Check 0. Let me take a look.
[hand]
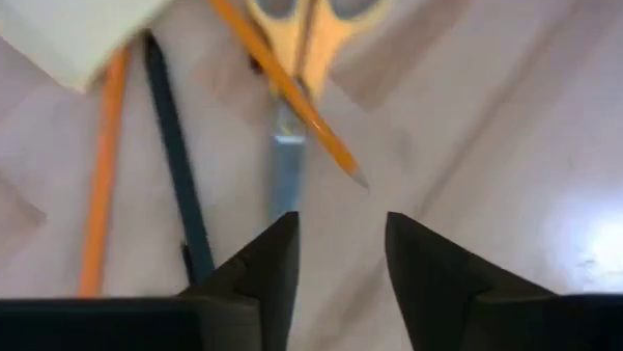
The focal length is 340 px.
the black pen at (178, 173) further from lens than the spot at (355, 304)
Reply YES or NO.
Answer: NO
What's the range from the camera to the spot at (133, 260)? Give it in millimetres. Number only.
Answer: 164
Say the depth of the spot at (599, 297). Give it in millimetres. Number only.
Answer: 36
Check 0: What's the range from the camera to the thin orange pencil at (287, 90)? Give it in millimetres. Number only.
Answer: 176
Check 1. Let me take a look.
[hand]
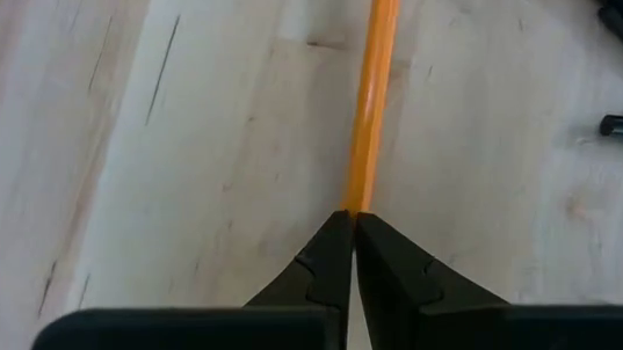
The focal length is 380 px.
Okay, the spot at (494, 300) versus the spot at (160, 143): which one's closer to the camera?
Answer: spot at (494, 300)
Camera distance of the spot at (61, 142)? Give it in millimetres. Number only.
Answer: 121
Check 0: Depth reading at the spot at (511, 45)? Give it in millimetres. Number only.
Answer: 210
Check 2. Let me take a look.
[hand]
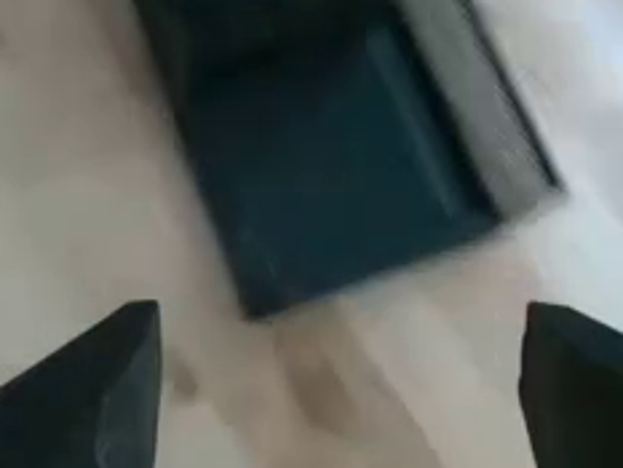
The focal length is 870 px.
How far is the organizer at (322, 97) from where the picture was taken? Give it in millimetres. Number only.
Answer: 331
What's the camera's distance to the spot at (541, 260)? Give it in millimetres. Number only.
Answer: 336
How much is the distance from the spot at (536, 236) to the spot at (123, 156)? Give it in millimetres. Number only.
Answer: 159
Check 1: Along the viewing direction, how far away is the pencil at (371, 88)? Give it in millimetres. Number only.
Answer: 105
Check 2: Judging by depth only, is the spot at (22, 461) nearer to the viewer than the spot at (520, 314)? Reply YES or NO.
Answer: YES
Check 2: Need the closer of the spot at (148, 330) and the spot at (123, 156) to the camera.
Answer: spot at (148, 330)
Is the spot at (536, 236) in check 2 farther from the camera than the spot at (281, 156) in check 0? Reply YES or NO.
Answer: YES
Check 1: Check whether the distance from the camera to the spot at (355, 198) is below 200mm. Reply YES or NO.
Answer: YES
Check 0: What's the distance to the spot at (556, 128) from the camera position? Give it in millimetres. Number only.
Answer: 218
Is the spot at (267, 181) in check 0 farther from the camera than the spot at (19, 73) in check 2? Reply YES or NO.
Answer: NO
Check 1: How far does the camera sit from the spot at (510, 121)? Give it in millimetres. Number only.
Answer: 106
